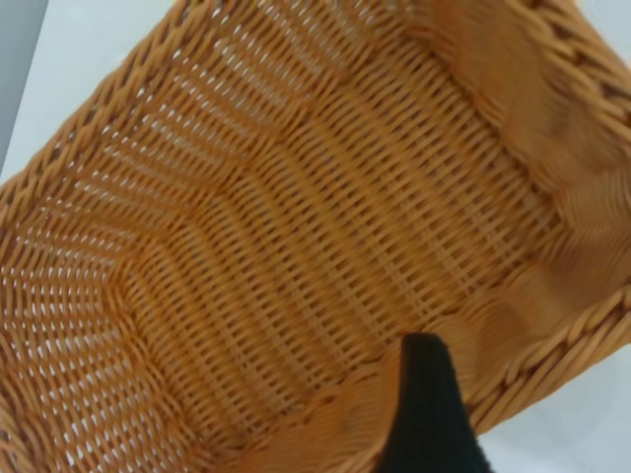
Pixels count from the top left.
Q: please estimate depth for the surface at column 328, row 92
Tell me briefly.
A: The surface at column 328, row 92 sits about 30.0 cm away.
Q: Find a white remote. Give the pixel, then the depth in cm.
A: I don't see the white remote anywhere in the frame.
